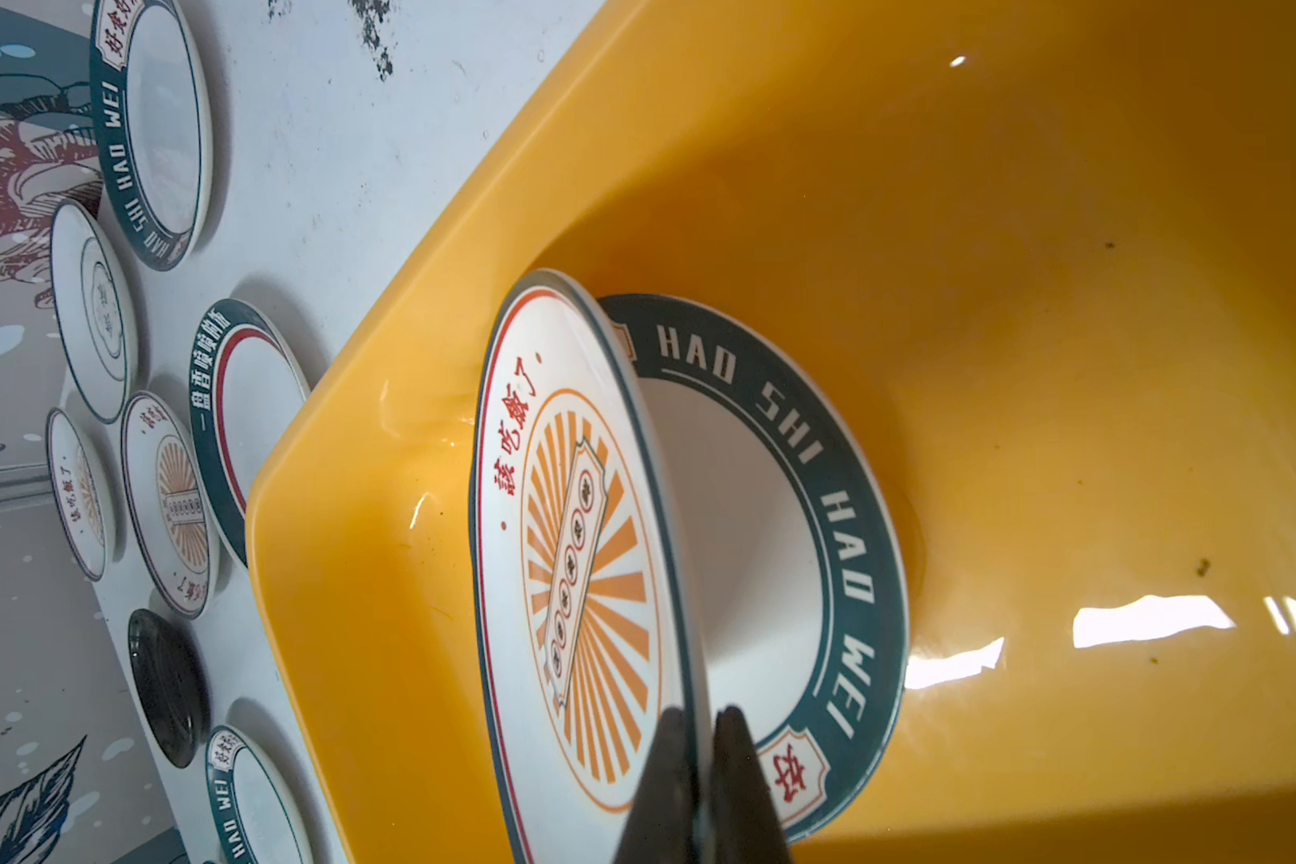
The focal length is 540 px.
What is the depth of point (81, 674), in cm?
67.8
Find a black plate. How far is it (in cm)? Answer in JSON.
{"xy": [165, 665], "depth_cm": 51.0}
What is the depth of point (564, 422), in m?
0.159
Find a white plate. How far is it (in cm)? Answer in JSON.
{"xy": [96, 312], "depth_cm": 49.7}
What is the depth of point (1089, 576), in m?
0.137
